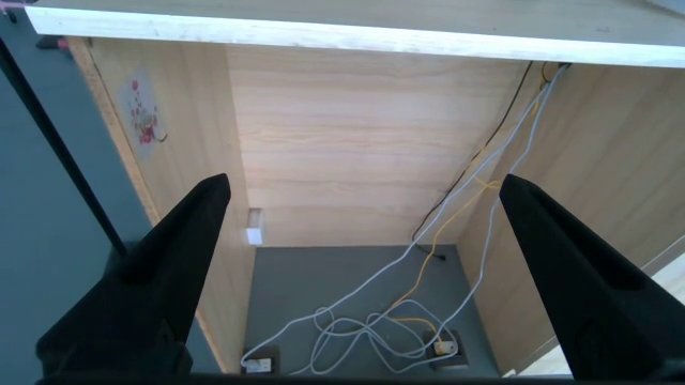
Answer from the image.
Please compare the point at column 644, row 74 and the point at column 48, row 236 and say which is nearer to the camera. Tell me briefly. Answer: The point at column 644, row 74 is nearer the lens.
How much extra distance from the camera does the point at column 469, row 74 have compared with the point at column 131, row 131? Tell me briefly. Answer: Approximately 515 millimeters.
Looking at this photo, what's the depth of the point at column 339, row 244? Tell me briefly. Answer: 1281 millimeters from the camera.
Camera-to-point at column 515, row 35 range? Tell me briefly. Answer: I'd estimate 266 millimeters.
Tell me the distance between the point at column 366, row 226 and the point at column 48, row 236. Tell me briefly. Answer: My estimate is 1131 millimeters.
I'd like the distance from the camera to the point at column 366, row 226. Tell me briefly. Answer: 1217 millimeters, roughly.
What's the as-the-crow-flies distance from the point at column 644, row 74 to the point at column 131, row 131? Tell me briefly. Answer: Best guess: 810 millimeters.
